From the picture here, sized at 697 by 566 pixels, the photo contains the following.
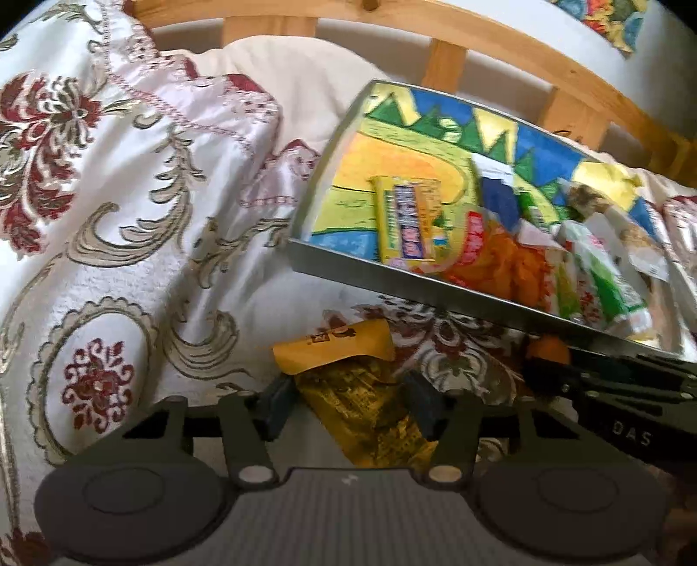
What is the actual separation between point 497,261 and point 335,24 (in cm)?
34.9

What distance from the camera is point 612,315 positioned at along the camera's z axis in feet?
0.570

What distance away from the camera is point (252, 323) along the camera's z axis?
18.0 cm

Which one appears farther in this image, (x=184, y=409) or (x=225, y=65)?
(x=225, y=65)

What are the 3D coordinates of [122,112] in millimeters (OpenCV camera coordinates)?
(-197, -164, 189)

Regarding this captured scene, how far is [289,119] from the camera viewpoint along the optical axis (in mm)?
287

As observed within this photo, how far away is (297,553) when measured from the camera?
39 millimetres

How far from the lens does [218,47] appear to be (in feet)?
0.963

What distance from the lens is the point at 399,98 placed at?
0.307 metres

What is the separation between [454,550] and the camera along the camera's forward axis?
3.8 cm

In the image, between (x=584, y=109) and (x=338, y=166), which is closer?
(x=338, y=166)

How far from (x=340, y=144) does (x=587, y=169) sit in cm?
30.3

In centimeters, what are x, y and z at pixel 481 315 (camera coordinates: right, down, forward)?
(8.6, 0.9, 20.4)

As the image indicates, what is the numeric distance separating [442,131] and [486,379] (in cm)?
26.4

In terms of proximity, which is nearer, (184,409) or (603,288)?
(184,409)

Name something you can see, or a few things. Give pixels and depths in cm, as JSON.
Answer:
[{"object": "metal tray", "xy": [392, 291], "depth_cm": 20.4}, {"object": "yellow snack packet", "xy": [348, 383], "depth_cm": 14.6}, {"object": "floral bedspread", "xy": [109, 217], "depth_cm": 13.9}]

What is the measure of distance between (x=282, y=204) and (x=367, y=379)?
15.5 centimetres

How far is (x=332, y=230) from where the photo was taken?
0.767 ft
